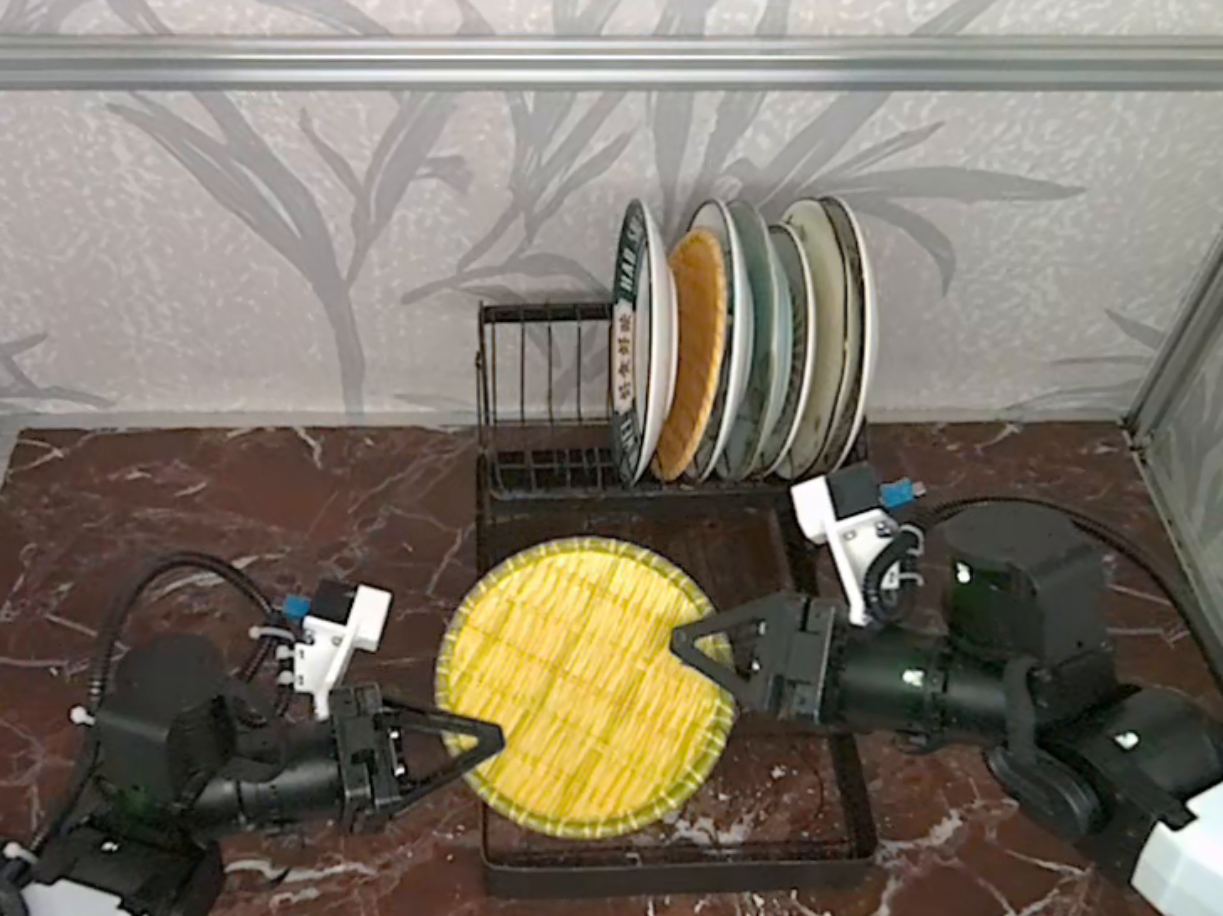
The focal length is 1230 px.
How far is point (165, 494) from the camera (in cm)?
119.7
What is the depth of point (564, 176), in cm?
108.4
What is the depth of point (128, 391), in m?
1.267
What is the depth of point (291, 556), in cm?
114.6
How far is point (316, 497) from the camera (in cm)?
120.0
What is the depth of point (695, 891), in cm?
93.7
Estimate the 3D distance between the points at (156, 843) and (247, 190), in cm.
63.1
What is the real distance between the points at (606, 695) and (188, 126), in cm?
61.6
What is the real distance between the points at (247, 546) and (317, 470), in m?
0.109
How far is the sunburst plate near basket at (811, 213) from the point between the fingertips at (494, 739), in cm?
41.9
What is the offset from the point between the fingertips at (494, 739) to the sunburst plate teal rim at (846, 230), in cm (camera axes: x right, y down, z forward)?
23.1, -32.3, 6.9
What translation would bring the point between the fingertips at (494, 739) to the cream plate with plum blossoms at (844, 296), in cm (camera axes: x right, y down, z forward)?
22.5, -27.6, 4.9
